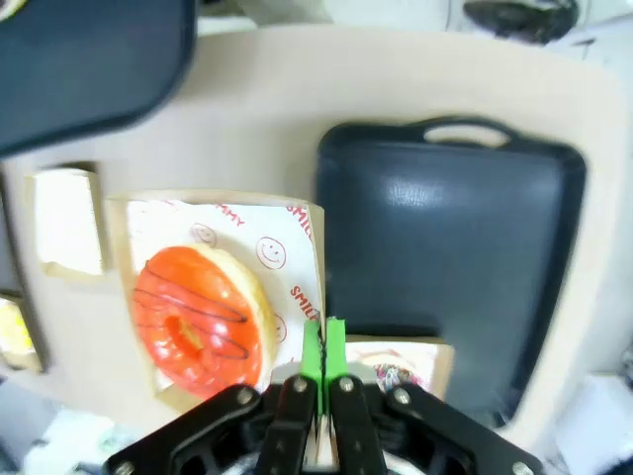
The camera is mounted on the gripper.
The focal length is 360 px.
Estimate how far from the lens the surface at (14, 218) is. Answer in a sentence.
Looking through the camera, the surface at (14, 218) is about 410 millimeters away.
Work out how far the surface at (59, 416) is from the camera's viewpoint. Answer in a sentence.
The distance from the camera to the surface at (59, 416) is 670 millimeters.
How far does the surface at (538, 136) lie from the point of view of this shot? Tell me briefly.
The surface at (538, 136) sits 315 millimeters from the camera.
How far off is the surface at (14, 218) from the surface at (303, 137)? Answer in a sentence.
The distance from the surface at (303, 137) to the surface at (14, 218) is 463 millimeters.
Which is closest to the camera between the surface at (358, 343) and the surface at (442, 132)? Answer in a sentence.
Measured from the camera, the closer of the surface at (358, 343) and the surface at (442, 132) is the surface at (442, 132).
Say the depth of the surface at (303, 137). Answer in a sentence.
In camera coordinates, the surface at (303, 137) has a depth of 343 millimeters.
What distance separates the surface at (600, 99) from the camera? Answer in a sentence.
The distance between the lens and the surface at (600, 99) is 290 millimeters.
